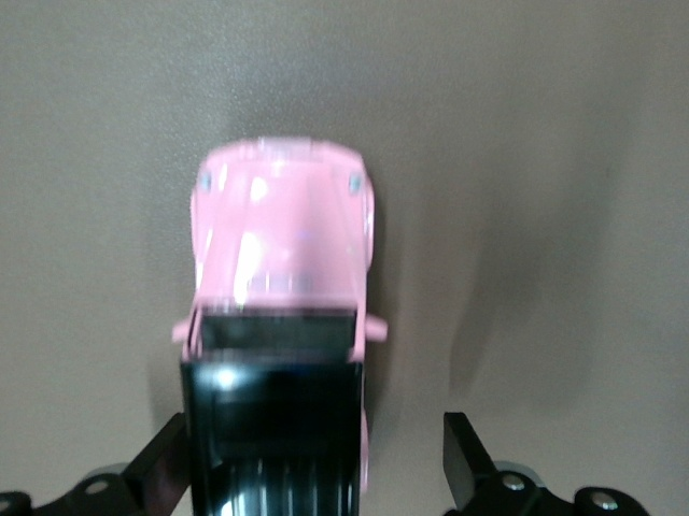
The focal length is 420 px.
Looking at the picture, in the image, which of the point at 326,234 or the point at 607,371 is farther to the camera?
the point at 607,371

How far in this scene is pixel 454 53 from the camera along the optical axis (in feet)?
0.421

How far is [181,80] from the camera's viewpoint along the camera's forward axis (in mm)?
127

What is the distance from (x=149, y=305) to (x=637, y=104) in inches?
6.86

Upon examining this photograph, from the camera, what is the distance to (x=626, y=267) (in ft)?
0.474

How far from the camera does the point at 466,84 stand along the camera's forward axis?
130mm

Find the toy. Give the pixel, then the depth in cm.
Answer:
(281,242), 12.1 cm

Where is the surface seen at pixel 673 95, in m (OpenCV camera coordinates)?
(0.105, -0.054, 0.133)

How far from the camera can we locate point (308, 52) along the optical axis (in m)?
0.127

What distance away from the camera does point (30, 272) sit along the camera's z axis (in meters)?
0.137

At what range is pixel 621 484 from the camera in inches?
6.41

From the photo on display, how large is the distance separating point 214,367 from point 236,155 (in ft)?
0.203

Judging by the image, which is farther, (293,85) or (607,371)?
(607,371)

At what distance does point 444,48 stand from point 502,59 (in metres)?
0.019

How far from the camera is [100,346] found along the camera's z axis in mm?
143

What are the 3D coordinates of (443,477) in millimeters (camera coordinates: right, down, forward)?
(37, 83, 159)

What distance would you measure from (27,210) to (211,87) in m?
0.072

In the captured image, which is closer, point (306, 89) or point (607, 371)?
point (306, 89)
